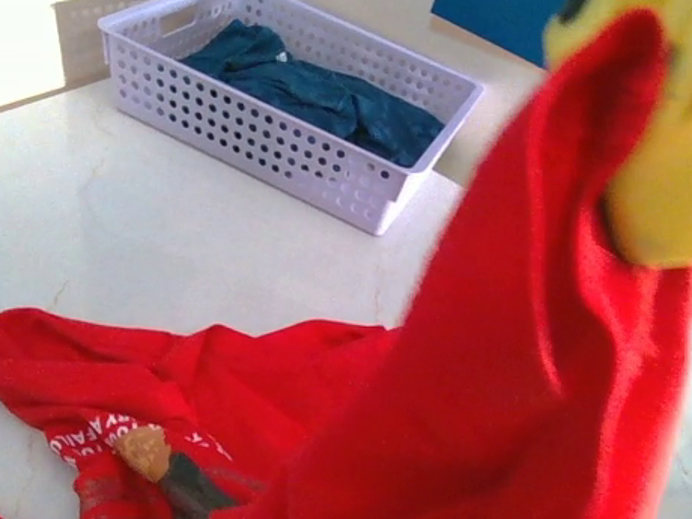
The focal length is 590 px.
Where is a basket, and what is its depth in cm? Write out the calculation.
Location: (289, 145)
Endpoints: (125, 11), (435, 163)
Size in pixels = √((435 − 125)² + (163 − 11)²) = 345 px
Physical size ≈ 33.8 cm
Depth = focal length × physical size / size in pixels = 590 × 33.8 / 345 = 57.8 cm
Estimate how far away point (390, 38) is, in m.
0.700
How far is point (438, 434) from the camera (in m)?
0.085
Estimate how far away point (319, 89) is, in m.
0.628
